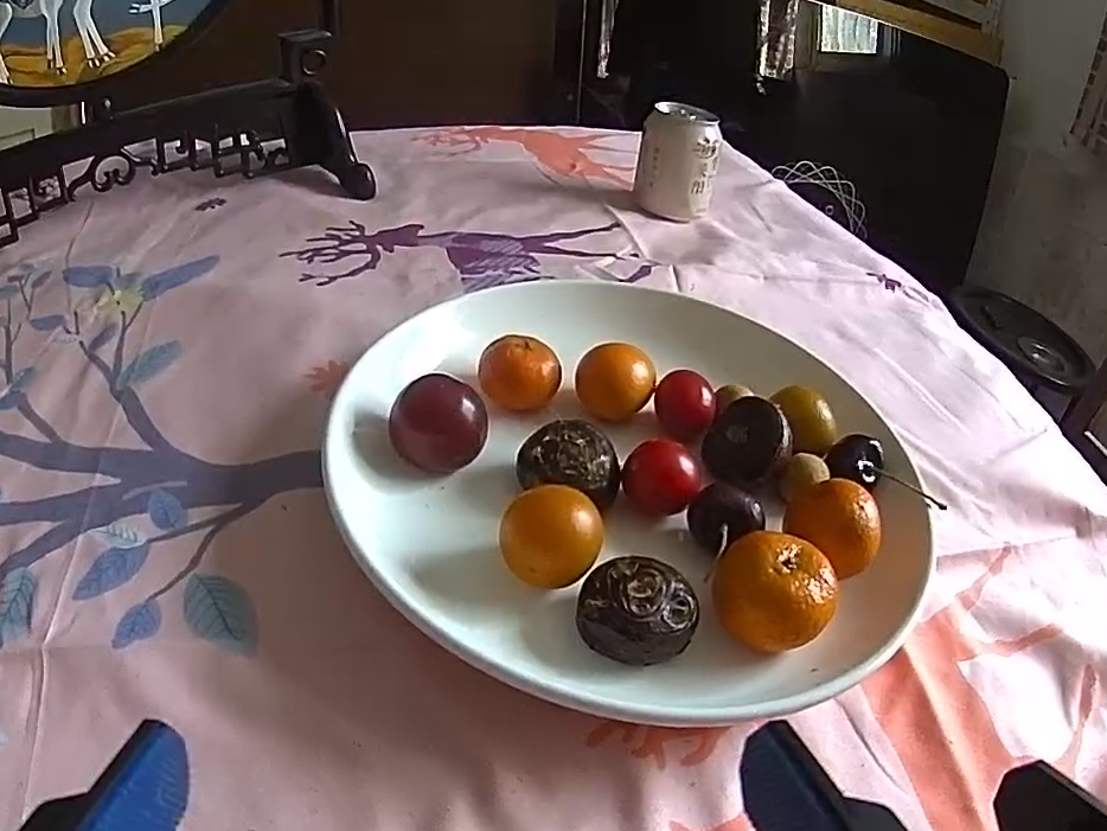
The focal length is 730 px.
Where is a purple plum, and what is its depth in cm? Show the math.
Position in the image: (439, 423)
Endpoints: (393, 402), (483, 447)
Apparent span = √((483 - 393)² + (447 - 402)²) = 101 px
Physical span ≈ 4.1 cm
Depth = focal length × physical span / apparent span = 730 × 4.1 / 101 = 29.6 cm
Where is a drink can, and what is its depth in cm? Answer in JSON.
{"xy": [678, 162], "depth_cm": 50.5}
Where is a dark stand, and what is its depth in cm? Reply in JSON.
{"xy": [306, 61], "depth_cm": 50.7}
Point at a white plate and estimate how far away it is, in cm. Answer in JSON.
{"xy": [415, 542], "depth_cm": 27.4}
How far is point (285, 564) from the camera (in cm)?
27.5
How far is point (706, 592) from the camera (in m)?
0.268
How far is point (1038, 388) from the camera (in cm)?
103.8
